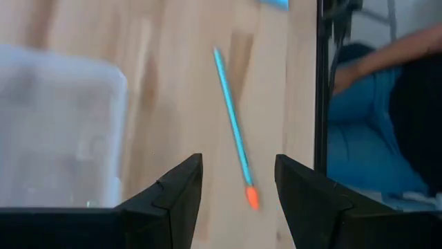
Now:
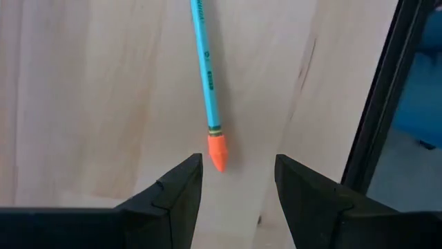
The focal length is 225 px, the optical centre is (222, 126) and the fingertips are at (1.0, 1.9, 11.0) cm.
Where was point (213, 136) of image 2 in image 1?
[249, 187]
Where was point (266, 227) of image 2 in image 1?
[283, 239]
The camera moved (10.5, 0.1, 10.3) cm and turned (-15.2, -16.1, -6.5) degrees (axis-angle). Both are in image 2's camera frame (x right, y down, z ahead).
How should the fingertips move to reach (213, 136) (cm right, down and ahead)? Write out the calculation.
Same point in image 1: (249, 187)
Lens distortion: small
With the camera's turn undone = (249, 187) rotated by (15.2, 16.1, 6.5) degrees = (311, 134)
Shift in x = 311 - 213 = 98 px
Pixels from centre = 311 - 222 = 89 px
Depth = (focal length × move right - pixels from centre × move ahead) / shift = (225 × 10.5 - 89 × 10.3) / 98 = (2362.5 - 916.7) / 98 = 1445.8 / 98 = 14.8 cm
Right of the camera = (x - centre x) × depth / focal length = (213 - 222) × 14.8 / 225 = -0.6 cm
Down from the camera = (y - centre y) × depth / focal length = (136 - 126) × 14.8 / 225 = 0.7 cm
From the fingertips = (right, down, depth) - fingertips = (-0.6, 0.7, 14.8) - (1.0, 1.9, 11.0) = (-1.6, -1.2, 3.8) cm
If I closed now, would that point be between the fingertips? no
